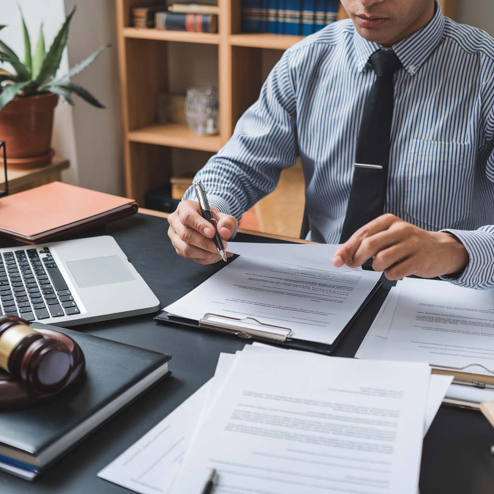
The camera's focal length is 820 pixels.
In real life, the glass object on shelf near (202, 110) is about 0.13 meters long.
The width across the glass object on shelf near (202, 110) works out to 0.09 meters.
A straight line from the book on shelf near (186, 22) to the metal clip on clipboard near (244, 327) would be 1.39 meters long.
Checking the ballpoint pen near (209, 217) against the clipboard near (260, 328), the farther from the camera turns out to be the ballpoint pen.
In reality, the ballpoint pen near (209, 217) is 0.01 meters wide.
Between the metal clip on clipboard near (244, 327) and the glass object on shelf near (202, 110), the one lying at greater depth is the glass object on shelf.
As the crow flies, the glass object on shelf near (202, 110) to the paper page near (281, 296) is 1.34 meters.
